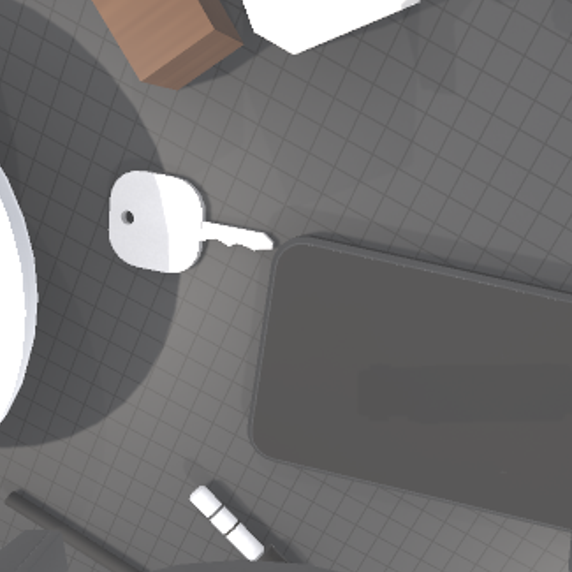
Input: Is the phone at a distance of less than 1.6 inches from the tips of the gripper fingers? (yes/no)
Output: No
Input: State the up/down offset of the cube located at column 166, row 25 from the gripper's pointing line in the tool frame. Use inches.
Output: Estimate: 4.0 inches up.
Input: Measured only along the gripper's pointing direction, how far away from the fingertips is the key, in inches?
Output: 3.5 inches forward.
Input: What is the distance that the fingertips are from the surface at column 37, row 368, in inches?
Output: Looks like 5.4 inches.
